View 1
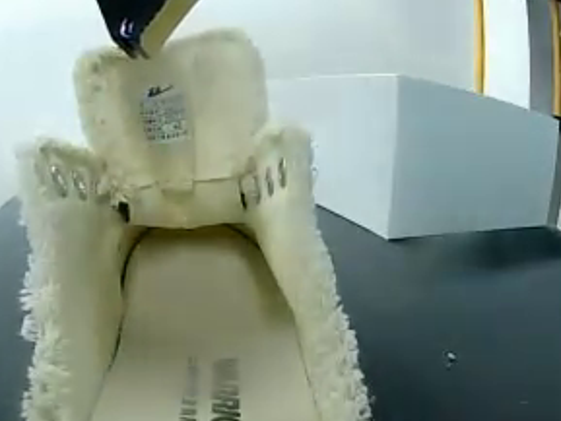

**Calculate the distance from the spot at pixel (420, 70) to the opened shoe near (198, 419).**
194.3 centimeters

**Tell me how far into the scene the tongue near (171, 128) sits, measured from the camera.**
17.3 centimeters

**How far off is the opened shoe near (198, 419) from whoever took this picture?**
10.5 centimeters

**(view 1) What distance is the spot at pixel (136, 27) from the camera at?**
10.8 centimeters

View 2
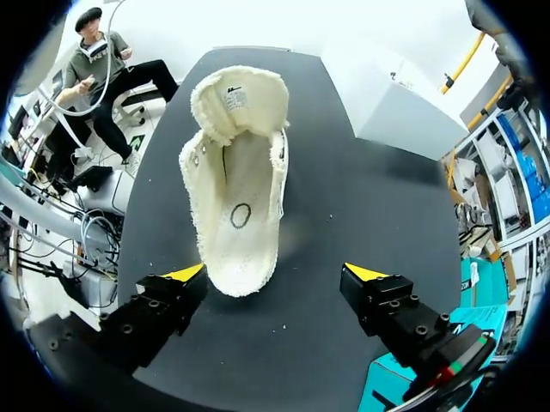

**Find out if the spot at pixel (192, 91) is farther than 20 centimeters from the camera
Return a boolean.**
True

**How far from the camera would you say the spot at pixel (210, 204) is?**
18.0 centimeters

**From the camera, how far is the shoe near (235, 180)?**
23.1 centimeters

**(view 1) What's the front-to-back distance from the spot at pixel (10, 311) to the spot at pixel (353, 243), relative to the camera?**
13.6 centimeters

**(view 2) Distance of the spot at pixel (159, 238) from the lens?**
20.0 centimeters

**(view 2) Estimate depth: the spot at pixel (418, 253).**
23.8 centimeters

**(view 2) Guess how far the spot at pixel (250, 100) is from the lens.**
15.6 centimeters

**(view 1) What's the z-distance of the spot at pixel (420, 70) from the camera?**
177.1 centimeters

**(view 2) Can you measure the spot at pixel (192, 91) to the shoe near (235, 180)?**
26.3 centimeters

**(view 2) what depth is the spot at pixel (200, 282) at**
9.9 centimeters

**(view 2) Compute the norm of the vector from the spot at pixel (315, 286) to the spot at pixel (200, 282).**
15.3 centimeters

